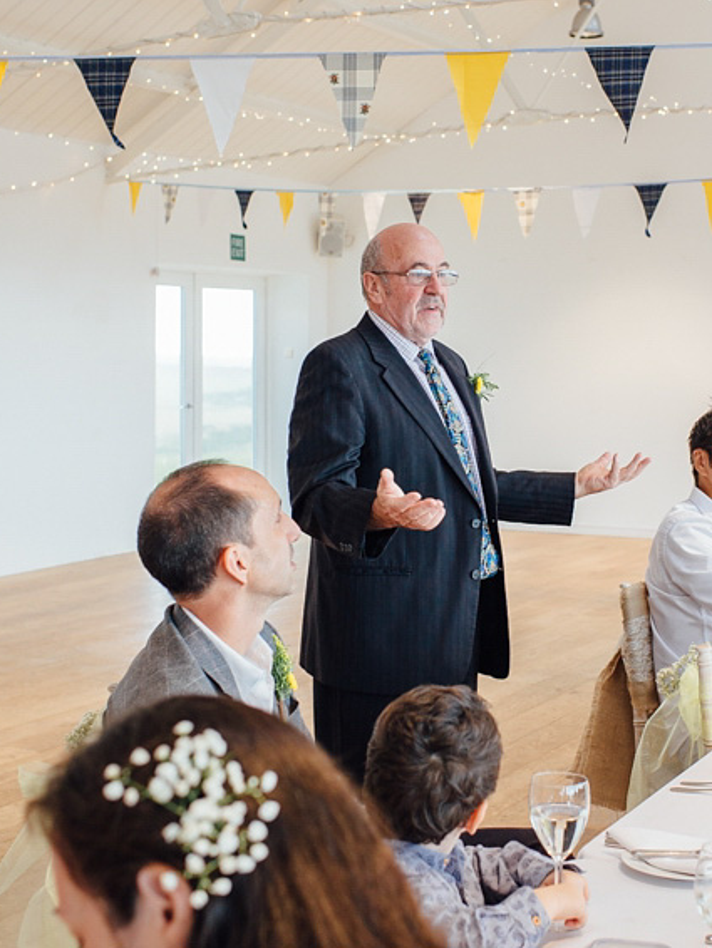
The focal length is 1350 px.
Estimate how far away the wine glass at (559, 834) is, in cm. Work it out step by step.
Edge pixels: (556, 770), (556, 884)
Actual size ~ 15.1 cm
Apparent size = 884 - 770 = 114 px
Distance = focal length * actual size / apparent size = 1350 * 15.1 / 114 = 178.8 cm
